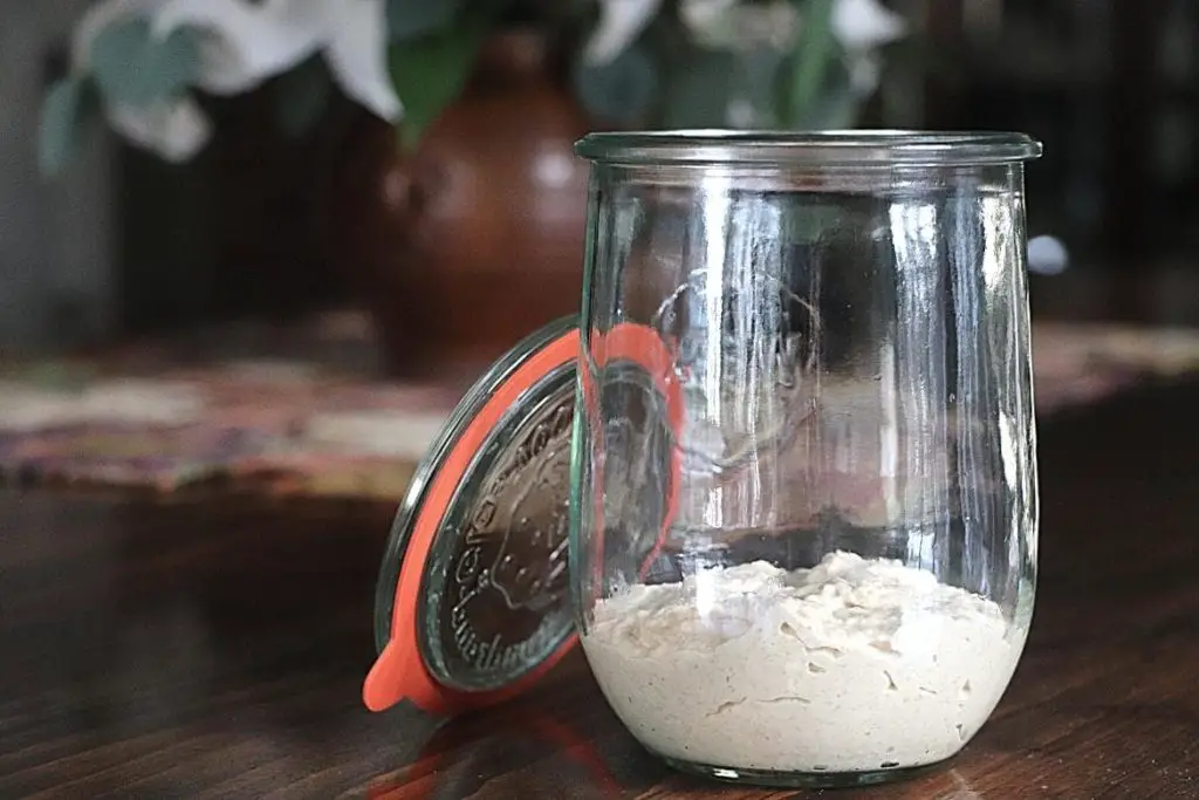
- closer to viewer the jar rim vs the clay pot: the jar rim
- distance from camera to the large glass jar at [804, 449]: 62 centimetres
- the sourdough starter at [804, 664] / the jar lid at [499, 527] distance: 12 centimetres
